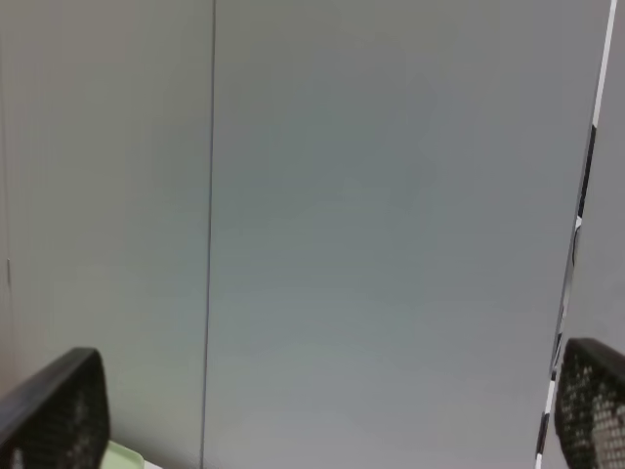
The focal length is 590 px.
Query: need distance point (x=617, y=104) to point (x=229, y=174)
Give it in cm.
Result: The actual distance between point (x=617, y=104) and point (x=229, y=174) is close to 33.5cm.
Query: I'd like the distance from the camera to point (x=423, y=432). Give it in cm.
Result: The camera is separated from point (x=423, y=432) by 53.5cm.
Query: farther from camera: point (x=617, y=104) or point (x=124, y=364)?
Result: Of point (x=617, y=104) and point (x=124, y=364), the one farther from the camera is point (x=124, y=364).
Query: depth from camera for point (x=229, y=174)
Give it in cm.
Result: The camera depth at point (x=229, y=174) is 57.1cm.
